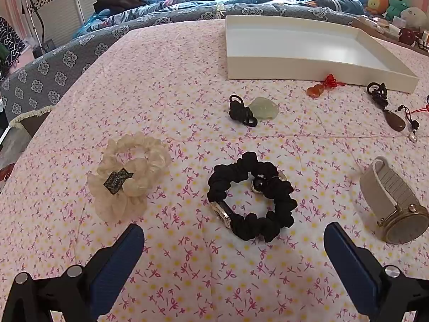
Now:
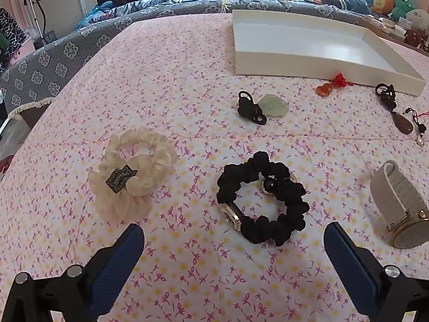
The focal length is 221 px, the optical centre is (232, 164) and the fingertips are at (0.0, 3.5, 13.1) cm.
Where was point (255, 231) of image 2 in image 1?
[245, 228]
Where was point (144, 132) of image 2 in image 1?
[140, 137]
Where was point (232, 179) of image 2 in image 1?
[222, 179]
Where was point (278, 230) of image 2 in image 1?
[266, 227]
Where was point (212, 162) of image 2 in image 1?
[205, 163]
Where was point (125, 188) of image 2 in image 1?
[122, 189]
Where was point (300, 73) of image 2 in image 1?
[291, 75]
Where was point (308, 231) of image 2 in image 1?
[297, 227]
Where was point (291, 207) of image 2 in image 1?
[280, 205]
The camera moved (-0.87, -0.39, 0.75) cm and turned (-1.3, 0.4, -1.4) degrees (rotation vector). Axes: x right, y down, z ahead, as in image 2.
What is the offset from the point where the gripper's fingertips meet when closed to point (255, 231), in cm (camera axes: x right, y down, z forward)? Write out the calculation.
Same point in image 1: (245, 228)
Lens distortion: too large to triangulate
Depth by eye ≈ 13.9 cm
Right of the camera ≈ 1.5 cm
Down from the camera ≈ 4.4 cm
Offset = (right, down, depth) - fingertips = (1.5, 4.4, 13.9) - (0.0, 3.5, 13.1) = (1.5, 0.9, 0.8) cm
Would the fingertips close on that exact spot? maybe
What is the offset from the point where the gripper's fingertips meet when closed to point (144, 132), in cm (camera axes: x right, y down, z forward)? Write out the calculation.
Same point in image 1: (140, 137)
Lens distortion: small
With the camera's turn undone = (140, 137) rotated by (1.3, -0.4, 1.4) degrees = (139, 130)
Parallax in x = 139 - 144 = -5 px, too small to triangulate
Depth by eye ≈ 18.3 cm
Right of the camera ≈ -7.8 cm
Down from the camera ≈ -2.9 cm
Offset = (right, down, depth) - fingertips = (-7.8, -2.9, 18.3) - (0.0, 3.5, 13.1) = (-7.8, -6.4, 5.2) cm
Would the fingertips close on that exact spot? no
